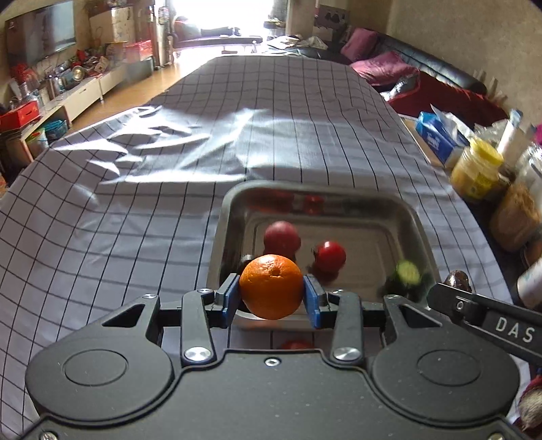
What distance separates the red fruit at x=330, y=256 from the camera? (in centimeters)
about 26.2 centimeters
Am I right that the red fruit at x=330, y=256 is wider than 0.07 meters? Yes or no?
no
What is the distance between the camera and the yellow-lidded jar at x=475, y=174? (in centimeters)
about 34.7 centimeters
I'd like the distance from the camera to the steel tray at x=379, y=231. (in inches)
about 12.5 inches
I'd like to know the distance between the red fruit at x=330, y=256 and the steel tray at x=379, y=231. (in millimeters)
about 101 millimeters
